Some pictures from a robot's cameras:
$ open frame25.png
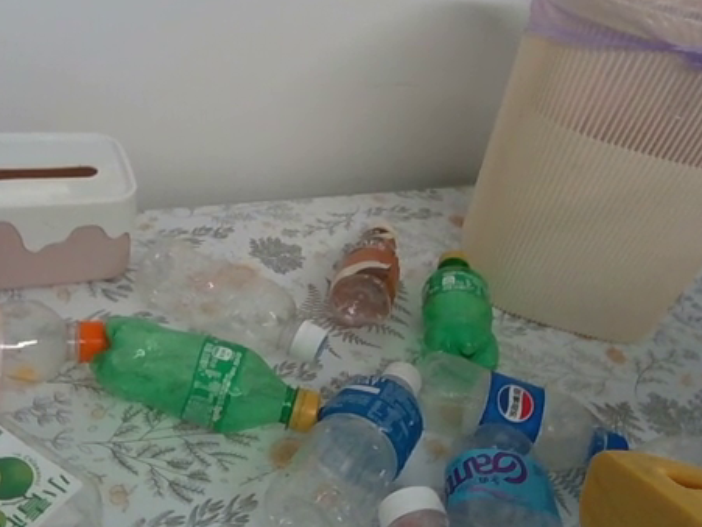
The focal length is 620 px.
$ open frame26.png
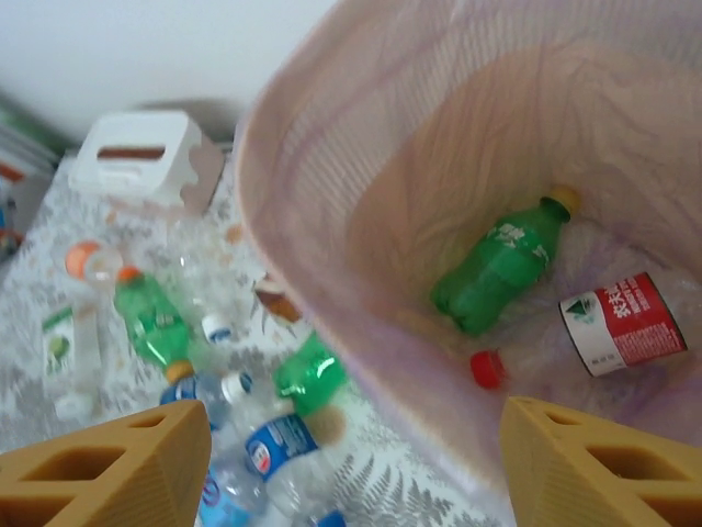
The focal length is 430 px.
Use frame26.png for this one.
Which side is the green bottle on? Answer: right
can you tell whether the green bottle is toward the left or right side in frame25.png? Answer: left
